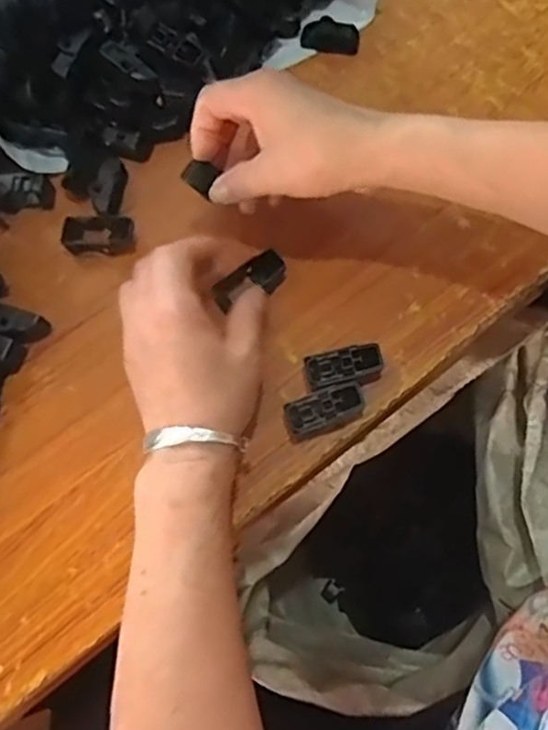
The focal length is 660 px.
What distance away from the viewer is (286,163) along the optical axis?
0.393 meters

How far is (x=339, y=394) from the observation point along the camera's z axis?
0.413 meters

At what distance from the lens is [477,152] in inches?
13.76

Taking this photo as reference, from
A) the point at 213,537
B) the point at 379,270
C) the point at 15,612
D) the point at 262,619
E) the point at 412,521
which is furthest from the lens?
the point at 412,521

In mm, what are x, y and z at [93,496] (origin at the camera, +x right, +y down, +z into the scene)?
(-113, 84, 432)

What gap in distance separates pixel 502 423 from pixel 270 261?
0.890ft

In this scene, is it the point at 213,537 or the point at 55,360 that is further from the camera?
the point at 55,360

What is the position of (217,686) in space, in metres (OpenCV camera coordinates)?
(-0.026, 0.154, 0.318)

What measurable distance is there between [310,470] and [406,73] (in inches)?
12.79

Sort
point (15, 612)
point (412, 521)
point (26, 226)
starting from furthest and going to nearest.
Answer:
point (412, 521) → point (26, 226) → point (15, 612)

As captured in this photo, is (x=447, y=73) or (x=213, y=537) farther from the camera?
(x=447, y=73)

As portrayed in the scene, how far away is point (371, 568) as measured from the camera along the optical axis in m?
0.818

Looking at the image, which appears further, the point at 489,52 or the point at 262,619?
the point at 262,619

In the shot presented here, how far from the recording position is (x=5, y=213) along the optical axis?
0.511m

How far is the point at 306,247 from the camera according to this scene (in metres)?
0.510

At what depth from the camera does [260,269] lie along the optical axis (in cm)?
46.1

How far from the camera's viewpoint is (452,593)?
80.2 cm

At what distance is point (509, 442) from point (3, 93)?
1.612 feet

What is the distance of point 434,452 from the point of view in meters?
0.909

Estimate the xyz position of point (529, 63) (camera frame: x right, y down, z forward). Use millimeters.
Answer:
(204, -241, 505)

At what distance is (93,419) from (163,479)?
0.105 meters

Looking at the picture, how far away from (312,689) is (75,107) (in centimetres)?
46.2

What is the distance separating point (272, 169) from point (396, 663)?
0.454 meters
